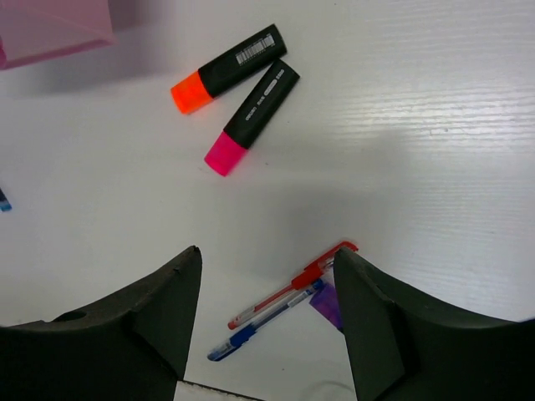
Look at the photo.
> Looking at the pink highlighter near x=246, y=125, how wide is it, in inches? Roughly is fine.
Around 1 inch.
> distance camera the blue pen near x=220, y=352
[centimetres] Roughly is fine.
Around 33 centimetres.
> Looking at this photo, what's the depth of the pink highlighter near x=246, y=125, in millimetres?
Around 266 millimetres.
